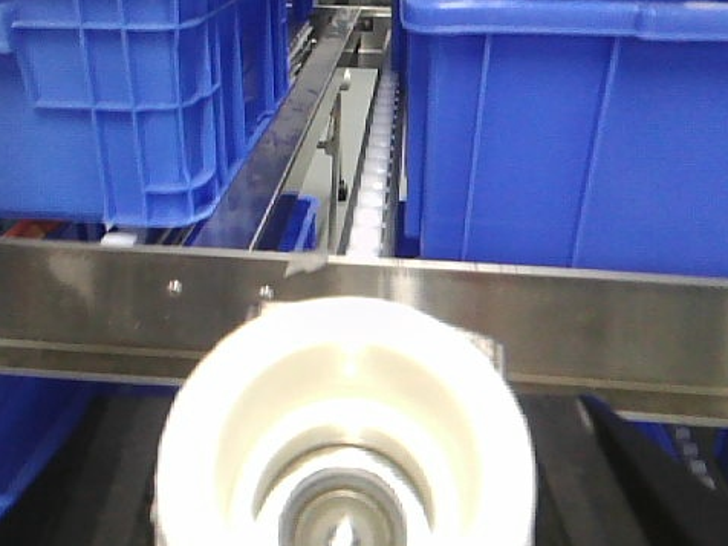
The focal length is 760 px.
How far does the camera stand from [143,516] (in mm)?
95

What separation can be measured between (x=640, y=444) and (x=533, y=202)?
0.351 m

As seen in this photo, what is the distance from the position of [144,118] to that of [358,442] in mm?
409

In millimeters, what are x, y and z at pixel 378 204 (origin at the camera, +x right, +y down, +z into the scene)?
(11, -53, 584)

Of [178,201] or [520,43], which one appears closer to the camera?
[520,43]

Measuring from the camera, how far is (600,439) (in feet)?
0.359

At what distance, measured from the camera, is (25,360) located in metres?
0.481

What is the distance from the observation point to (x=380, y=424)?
0.108m

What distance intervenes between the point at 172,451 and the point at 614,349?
0.395 meters

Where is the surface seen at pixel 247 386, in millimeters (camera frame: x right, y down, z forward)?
(-15, 14, 96)

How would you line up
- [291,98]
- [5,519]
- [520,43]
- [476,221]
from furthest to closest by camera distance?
[291,98], [476,221], [520,43], [5,519]

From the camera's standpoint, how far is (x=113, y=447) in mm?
99

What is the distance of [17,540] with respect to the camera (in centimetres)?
7.9

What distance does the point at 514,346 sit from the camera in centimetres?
45.3

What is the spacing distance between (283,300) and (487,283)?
0.391ft

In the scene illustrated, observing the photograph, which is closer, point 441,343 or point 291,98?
point 441,343

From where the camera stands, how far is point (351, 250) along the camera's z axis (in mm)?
514

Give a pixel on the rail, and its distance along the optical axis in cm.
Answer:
[647,331], 43.9 cm
